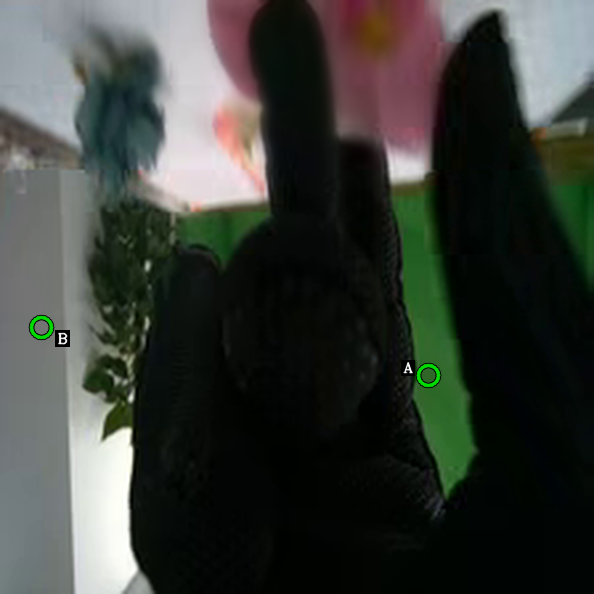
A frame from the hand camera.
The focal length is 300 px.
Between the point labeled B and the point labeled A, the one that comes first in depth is the point labeled A.
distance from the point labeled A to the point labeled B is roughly 2.68 m
